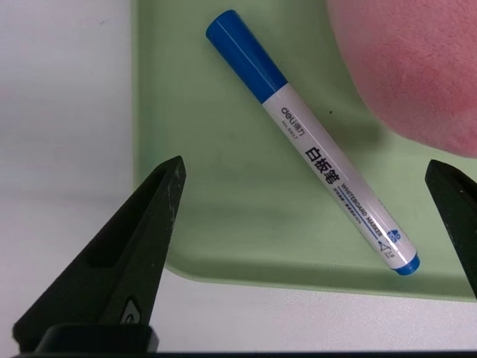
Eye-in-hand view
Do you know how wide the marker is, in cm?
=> 1.5
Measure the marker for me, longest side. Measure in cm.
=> 14.3
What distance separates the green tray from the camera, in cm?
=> 16.7
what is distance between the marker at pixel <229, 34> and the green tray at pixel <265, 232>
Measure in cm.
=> 9.4
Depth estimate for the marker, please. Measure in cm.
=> 13.4
